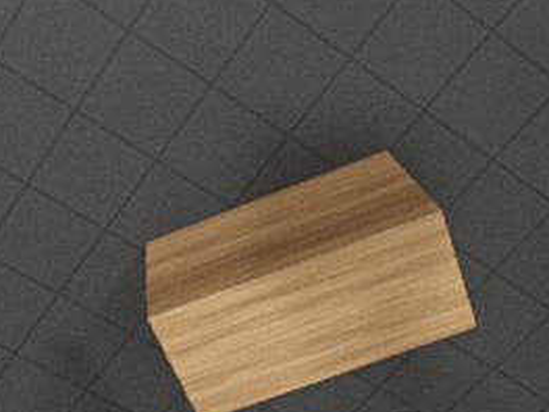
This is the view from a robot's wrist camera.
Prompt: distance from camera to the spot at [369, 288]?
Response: 15.3 centimetres

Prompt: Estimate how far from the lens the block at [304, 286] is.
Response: 15.0 centimetres

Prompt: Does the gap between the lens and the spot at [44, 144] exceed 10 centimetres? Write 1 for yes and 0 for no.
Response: 1

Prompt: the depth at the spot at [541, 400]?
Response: 22.7 centimetres

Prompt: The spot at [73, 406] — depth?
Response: 19.8 centimetres

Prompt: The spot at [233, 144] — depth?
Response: 16.9 centimetres

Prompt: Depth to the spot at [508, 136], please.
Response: 18.3 centimetres

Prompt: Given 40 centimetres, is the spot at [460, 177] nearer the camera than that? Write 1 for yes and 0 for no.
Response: 1

